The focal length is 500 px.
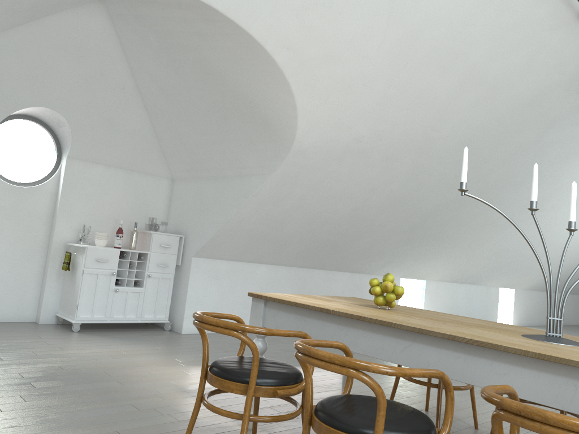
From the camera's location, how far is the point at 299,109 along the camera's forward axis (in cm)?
449

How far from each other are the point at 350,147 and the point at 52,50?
3045 mm

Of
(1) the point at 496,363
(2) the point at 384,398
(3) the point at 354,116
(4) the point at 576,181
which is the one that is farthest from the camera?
(4) the point at 576,181

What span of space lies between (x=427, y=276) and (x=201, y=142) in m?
5.56

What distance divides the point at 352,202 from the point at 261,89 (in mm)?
2258

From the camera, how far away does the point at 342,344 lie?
7.13 feet

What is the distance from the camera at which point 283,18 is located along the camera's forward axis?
364 cm

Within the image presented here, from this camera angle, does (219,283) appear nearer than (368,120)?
No

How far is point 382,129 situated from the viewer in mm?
5145

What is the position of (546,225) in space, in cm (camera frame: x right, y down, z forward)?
(472, 43, 920)

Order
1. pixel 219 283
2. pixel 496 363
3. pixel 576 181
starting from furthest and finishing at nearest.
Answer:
pixel 576 181 > pixel 219 283 > pixel 496 363

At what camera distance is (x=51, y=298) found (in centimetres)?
559

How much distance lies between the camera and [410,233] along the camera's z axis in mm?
7526

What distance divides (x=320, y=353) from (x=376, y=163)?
4.11 m

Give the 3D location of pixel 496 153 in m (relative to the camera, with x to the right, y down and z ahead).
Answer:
(2.62, -0.61, 6.36)

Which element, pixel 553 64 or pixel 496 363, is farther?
pixel 553 64

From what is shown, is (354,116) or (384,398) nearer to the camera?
(384,398)

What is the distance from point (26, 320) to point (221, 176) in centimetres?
267

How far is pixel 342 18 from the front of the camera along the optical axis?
3819 millimetres

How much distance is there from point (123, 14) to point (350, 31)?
2.07 m

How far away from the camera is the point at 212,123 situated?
5.25 m

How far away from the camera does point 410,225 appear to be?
23.9ft

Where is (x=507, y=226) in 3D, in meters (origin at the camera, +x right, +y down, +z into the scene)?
(3.74, 0.42, 8.60)
